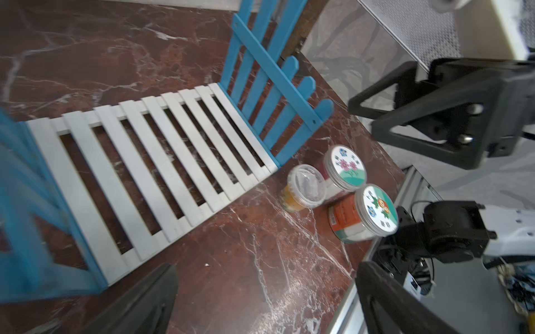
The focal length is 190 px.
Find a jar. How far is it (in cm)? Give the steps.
Pixel: (363, 217)
Opposite edges: (336, 235), (392, 201)
Apparent size = √((392 − 336)² + (235 − 201)²) = 66 px
Physical size ≈ 11.5 cm
Distance = focal length × physical size ÷ apparent size = 190 × 11.5 ÷ 66 = 33.1 cm
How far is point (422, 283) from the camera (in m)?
0.40
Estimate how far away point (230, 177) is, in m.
0.32
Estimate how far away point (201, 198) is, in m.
0.29
